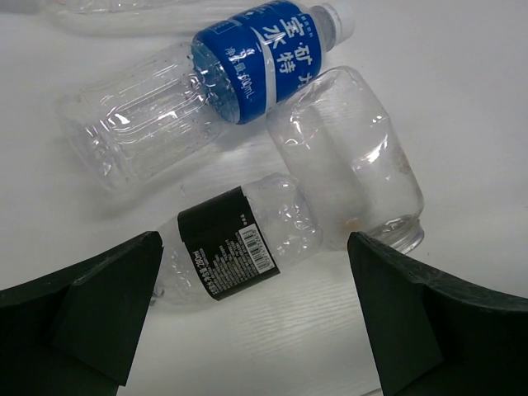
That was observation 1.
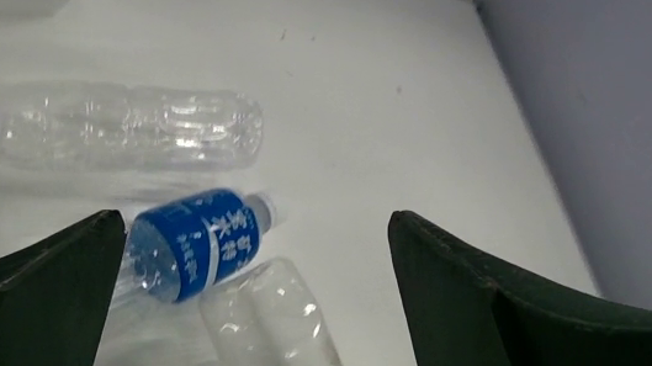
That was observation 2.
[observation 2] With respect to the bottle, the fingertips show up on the right side of the frame.
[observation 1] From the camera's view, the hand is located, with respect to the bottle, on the right.
